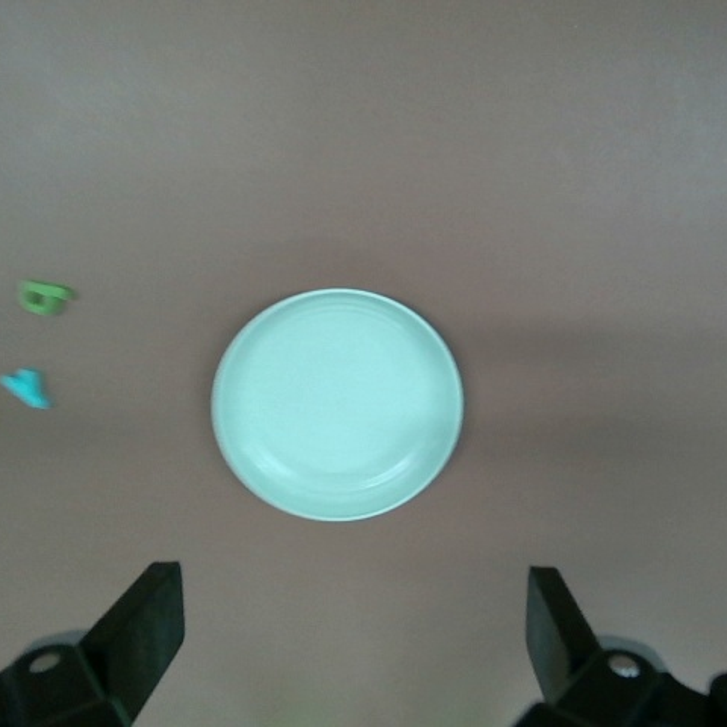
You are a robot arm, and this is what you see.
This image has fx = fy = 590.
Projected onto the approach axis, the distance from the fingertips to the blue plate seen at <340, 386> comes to 327 millimeters.
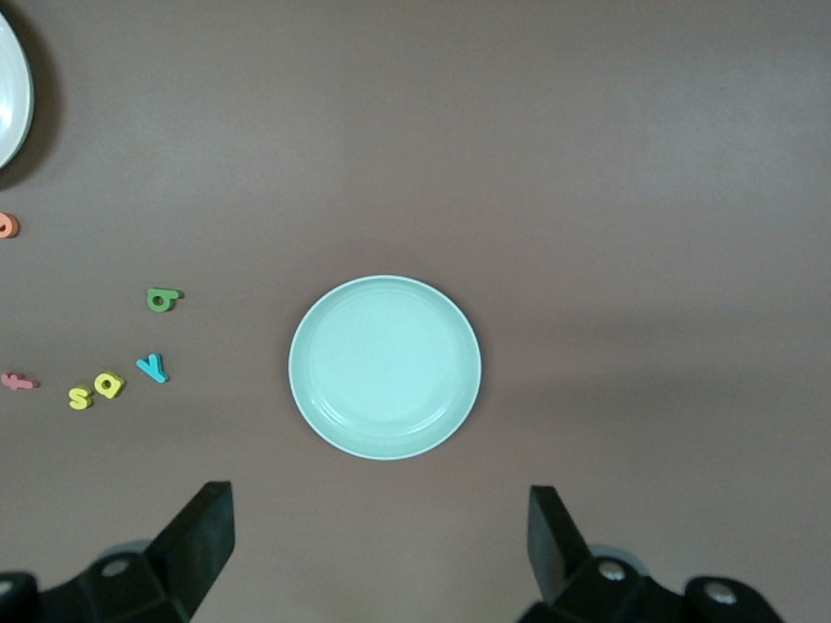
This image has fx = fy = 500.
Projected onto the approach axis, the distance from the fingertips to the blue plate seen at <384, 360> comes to 372 millimeters.
